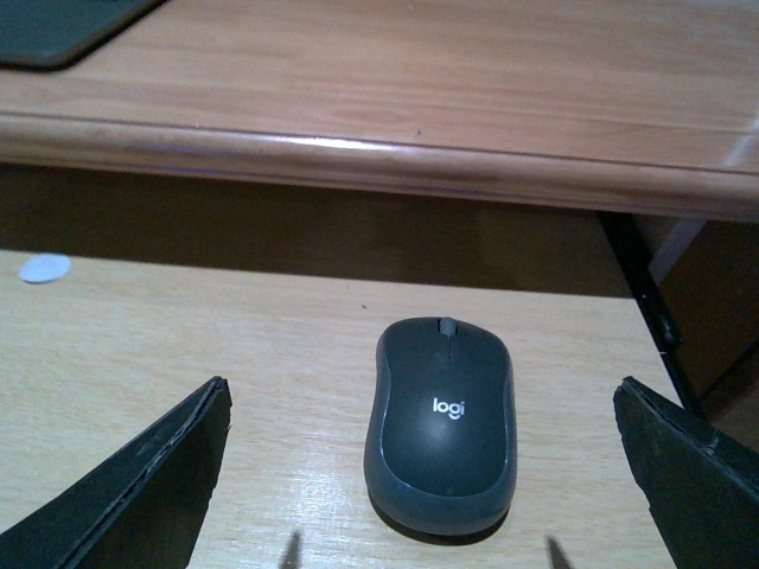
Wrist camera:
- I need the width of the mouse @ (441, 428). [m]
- Around 0.055m
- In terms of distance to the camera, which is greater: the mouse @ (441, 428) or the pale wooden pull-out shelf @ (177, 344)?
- The pale wooden pull-out shelf
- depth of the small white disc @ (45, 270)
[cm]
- Around 24.9cm
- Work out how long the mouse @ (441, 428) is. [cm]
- Around 8.8cm
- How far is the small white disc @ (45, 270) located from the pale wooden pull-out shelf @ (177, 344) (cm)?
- Around 9.2cm
